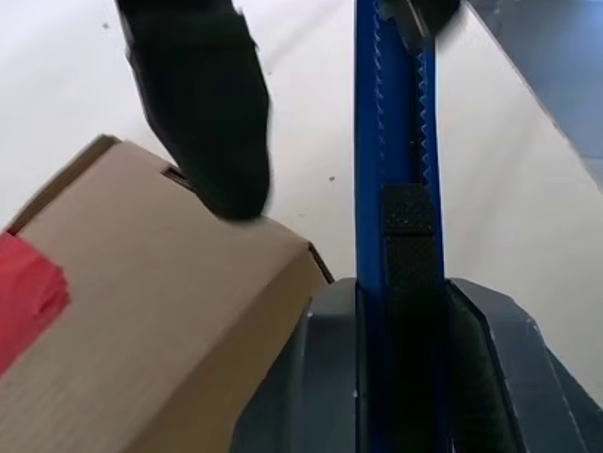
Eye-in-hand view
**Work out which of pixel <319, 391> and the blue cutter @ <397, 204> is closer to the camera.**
Pixel <319, 391>.

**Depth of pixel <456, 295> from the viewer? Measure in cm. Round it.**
9cm.

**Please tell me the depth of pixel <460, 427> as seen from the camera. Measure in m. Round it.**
0.08m.

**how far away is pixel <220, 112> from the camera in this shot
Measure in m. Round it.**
0.15m.

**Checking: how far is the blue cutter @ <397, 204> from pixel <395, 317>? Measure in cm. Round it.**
2cm.

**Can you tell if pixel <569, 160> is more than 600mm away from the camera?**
Nope.

